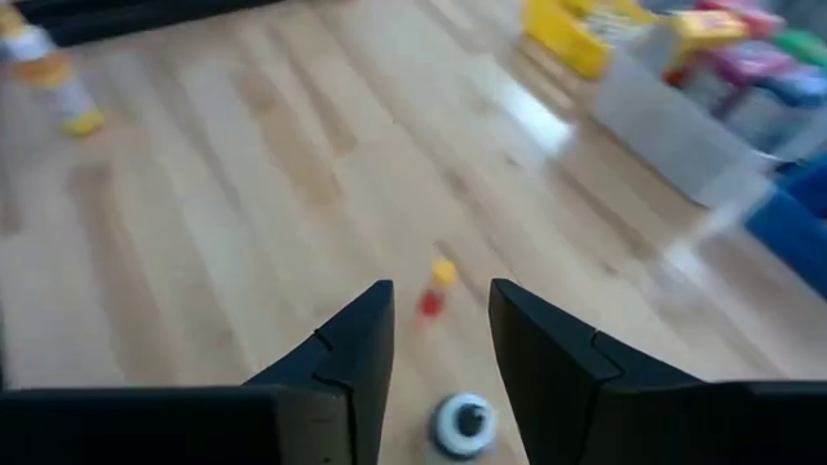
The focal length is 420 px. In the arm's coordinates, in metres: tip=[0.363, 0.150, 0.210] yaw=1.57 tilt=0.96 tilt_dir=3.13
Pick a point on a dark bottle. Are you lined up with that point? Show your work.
Dark bottle: pixel (461, 420)
Going straight down, the gripper lands at: (421, 437)
Error right in the picture ≈ 0.023 m
Error up in the picture ≈ 0.003 m
Picture right, in the arm's axes = (cos(yaw), sin(yaw)) = (cos(1.57), sin(1.57)) = (0.001, 1.000)
Picture up, in the arm's axes = (-sin(yaw), cos(yaw)) = (-1.000, 0.001)
Move = error right × picture right + error up × picture up = 0.023 × (0.001, 1.000) + 0.003 × (-1.000, 0.001) = (-0.003, 0.023) m
Goal = tip + move = (0.363, 0.150) + (-0.003, 0.023) = (0.360, 0.173) m
Distance to move = √((-0.003)² + 0.023²) = 0.023 m
Lined up (within 0.02 m)? 0.023 ≥ 0.02, so no
